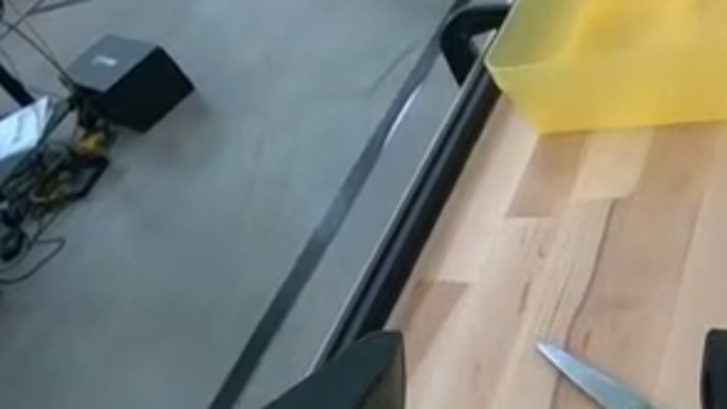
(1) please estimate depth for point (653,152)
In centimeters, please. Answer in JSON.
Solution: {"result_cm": 49.7}
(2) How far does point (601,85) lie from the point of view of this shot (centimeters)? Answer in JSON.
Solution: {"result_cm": 50.6}
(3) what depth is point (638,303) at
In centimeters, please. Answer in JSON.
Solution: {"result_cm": 42.3}
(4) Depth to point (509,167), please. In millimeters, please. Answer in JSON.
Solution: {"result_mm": 561}
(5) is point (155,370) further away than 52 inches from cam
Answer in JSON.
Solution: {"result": true}
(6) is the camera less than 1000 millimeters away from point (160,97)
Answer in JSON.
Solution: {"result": false}
